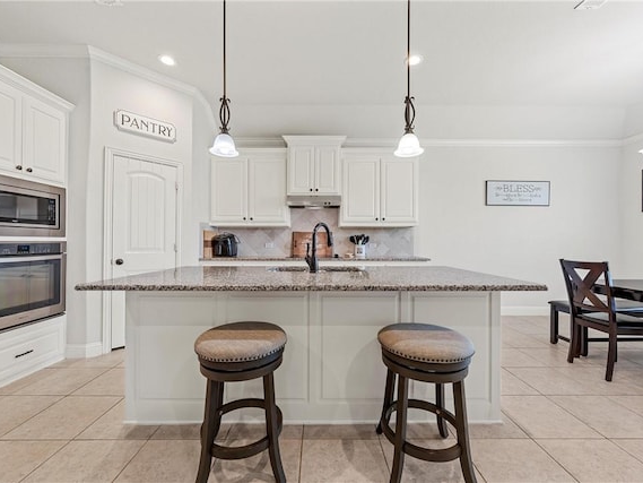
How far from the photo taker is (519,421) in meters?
1.92

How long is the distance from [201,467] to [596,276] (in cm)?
319

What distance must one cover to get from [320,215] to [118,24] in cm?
296

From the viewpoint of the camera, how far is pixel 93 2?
2365 mm

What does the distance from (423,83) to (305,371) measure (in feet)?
10.7

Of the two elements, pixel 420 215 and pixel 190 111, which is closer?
pixel 190 111

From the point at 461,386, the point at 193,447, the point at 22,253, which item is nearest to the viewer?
the point at 461,386

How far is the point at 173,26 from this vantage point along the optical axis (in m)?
2.60

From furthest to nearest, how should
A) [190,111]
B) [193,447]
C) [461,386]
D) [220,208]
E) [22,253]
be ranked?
1. [220,208]
2. [190,111]
3. [22,253]
4. [193,447]
5. [461,386]

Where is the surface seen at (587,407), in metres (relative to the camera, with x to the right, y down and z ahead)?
(1.75, 1.10, 2.08)

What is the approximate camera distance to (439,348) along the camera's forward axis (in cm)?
133

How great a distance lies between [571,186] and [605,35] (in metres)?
2.48

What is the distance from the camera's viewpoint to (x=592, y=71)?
3260 mm

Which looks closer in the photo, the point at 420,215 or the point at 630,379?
the point at 630,379

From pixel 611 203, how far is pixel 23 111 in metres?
6.95

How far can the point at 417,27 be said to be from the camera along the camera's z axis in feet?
8.54

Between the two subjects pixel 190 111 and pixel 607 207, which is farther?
pixel 607 207

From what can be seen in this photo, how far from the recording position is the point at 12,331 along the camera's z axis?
239cm

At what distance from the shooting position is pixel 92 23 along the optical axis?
2569mm

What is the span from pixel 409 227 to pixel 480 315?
2853mm

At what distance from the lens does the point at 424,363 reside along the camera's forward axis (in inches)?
51.8

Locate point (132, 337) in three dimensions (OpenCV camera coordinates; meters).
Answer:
(-1.11, 0.57, 1.83)

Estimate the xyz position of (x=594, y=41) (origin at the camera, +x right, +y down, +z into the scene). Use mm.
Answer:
(2391, -1747, 2754)
